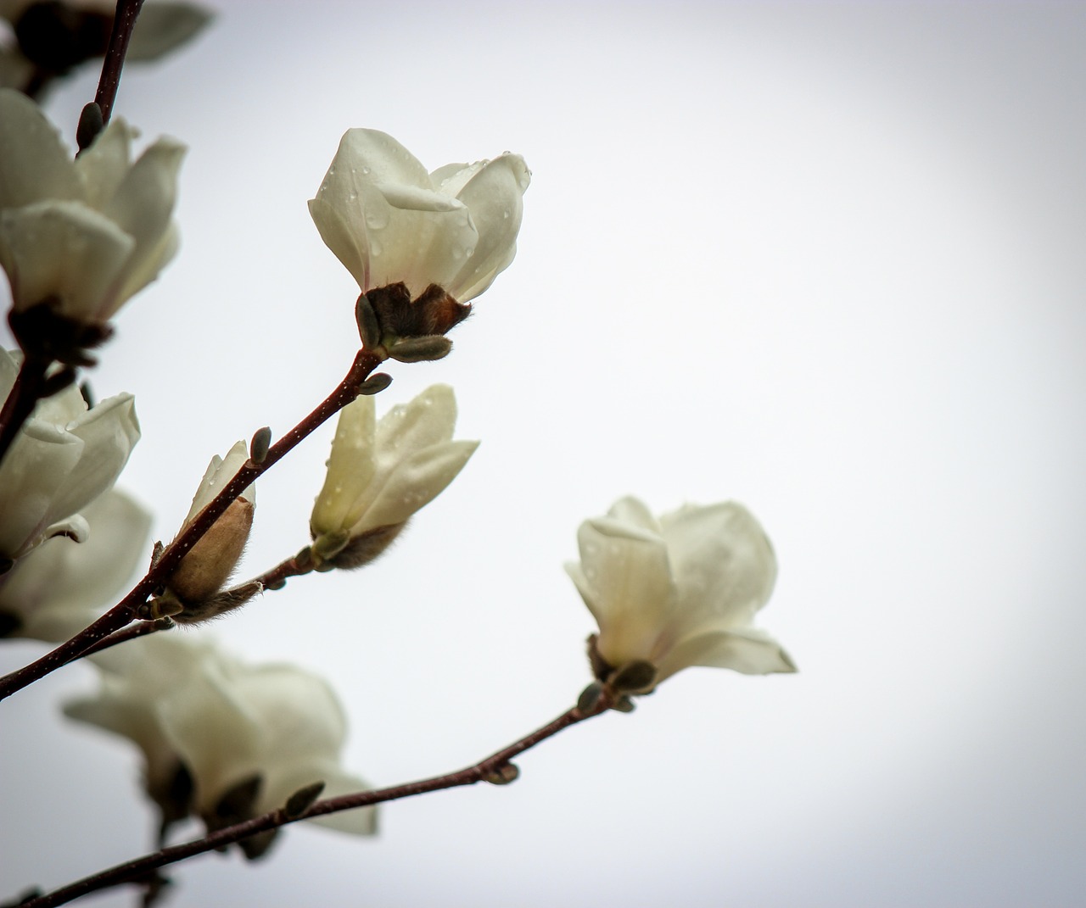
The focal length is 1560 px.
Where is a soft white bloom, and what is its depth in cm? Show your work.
Position in the image: (224, 728)
Endpoints: (93, 659), (367, 787)
Size in the image = √((367 − 93)² + (787 − 659)²) = 302 px
Real size ≈ 12.2 cm
Distance from the camera = focal length × real size / size in the image = 1560 × 12.2 / 302 = 63.0 cm
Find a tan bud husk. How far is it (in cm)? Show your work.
Position in the image: (213, 554)
Endpoints: (181, 600), (251, 503)
Size in the image = √((251 − 181)² + (600 − 503)²) = 120 px
Real size ≈ 3.6 cm
Distance from the camera = focal length × real size / size in the image = 1560 × 3.6 / 120 = 46.8 cm
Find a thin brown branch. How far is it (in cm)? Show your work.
Position in the image: (314, 811)
Endpoints: (27, 907), (609, 707)
Size in the image = √((609 − 27)² + (907 − 707)²) = 615 px
Real size ≈ 19.4 cm
Distance from the camera = focal length × real size / size in the image = 1560 × 19.4 / 615 = 49.2 cm
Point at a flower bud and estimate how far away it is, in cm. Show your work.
Position in the image: (674, 593)
Endpoints: (577, 587), (768, 598)
Size in the image = √((768 − 577)² + (598 − 587)²) = 191 px
Real size ≈ 6.6 cm
Distance from the camera = focal length × real size / size in the image = 1560 × 6.6 / 191 = 53.9 cm
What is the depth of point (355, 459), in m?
0.493
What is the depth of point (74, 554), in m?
0.547
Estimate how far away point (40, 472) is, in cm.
44.5
